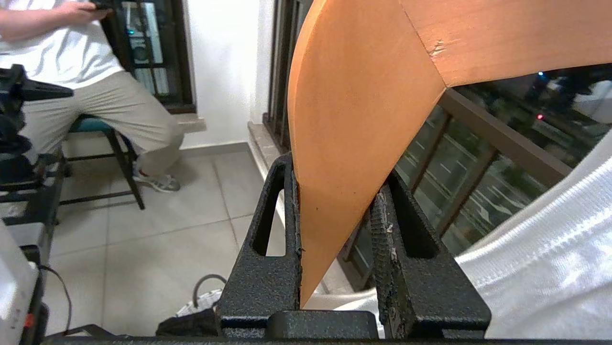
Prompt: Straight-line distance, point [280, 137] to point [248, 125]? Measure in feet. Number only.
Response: 1.1

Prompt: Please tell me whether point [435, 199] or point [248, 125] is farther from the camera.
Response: point [248, 125]

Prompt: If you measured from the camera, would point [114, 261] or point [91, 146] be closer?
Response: point [114, 261]

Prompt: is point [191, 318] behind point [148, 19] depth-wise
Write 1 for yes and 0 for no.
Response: 0

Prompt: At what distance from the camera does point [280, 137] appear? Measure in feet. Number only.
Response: 5.5

